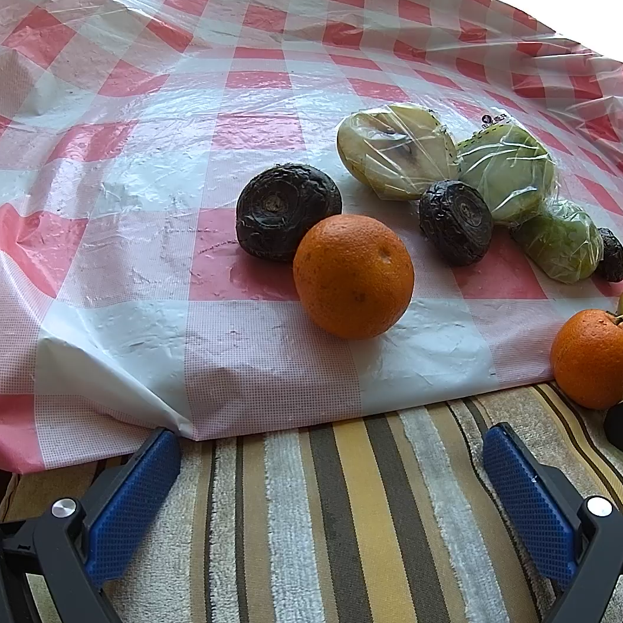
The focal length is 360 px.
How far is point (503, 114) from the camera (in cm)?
16.5
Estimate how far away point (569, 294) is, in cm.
17.2
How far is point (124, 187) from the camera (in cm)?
15.4
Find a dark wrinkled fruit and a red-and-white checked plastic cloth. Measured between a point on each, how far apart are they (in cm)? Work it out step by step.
Dark wrinkled fruit: pixel (286, 197), depth ≈ 13.0 cm
Red-and-white checked plastic cloth: pixel (63, 293), depth ≈ 11.3 cm
Gap across the image ≈ 9.5 cm
Depth gap = 13.0 - 11.3 = 1.7 cm
Straight-line distance = √(gap across the image² + depth gap²) = √(9.5² + 1.7²) = 9.7 cm
